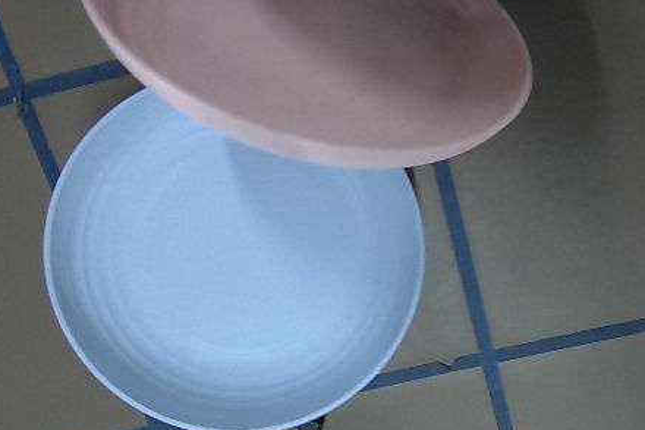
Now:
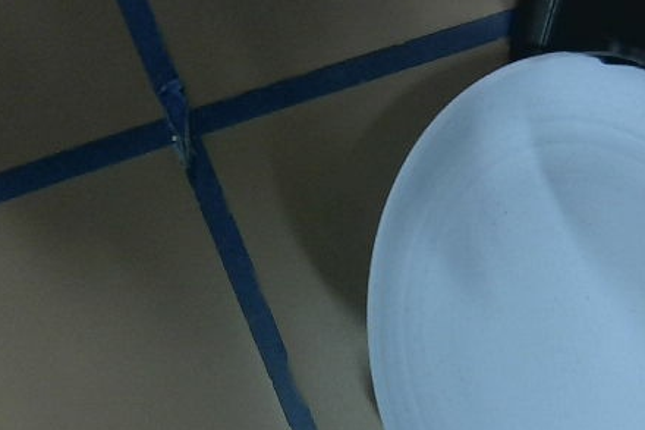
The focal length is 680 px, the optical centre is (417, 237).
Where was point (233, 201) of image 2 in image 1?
[49, 141]
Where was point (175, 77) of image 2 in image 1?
[14, 63]
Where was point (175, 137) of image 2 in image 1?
[14, 98]
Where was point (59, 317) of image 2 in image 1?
out of view
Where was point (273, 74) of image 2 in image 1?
[73, 65]
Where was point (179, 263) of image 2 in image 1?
[18, 175]
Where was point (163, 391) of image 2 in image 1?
[9, 251]
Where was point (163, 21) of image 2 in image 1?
[7, 28]
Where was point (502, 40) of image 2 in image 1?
hidden
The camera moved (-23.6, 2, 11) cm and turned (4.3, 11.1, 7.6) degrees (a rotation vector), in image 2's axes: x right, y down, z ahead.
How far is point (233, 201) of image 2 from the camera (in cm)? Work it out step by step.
Match in image 1: (49, 141)
Lens distortion: small
Corrected for the turn = (49, 141) rotated by (-4.3, -11.1, -7.6) degrees = (-149, 248)
Parallax in x = -149 - 233 = -382 px
Pixels from centre = -149 - 417 = -566 px
Depth = (focal length × move right - pixels from centre × move ahead) / parallax = (680 × (-23.6) - (-566) × 11) / (-382) = (-16048 - (-6226)) / (-382) = -9822 / (-382) = 25.7 cm
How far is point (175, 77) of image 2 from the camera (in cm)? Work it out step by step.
Match in image 1: (14, 63)
Lens distortion: small
Corrected for the turn = (14, 63) rotated by (-4.3, -11.1, -7.6) degrees = (-202, 165)
Parallax in x = -202 - 175 = -377 px
Pixels from centre = -202 - 417 = -619 px
Depth = (focal length × move right - pixels from centre × move ahead) / parallax = (680 × (-23.6) - (-619) × 11) / (-377) = (-16048 - (-6809)) / (-377) = -9239 / (-377) = 24.5 cm
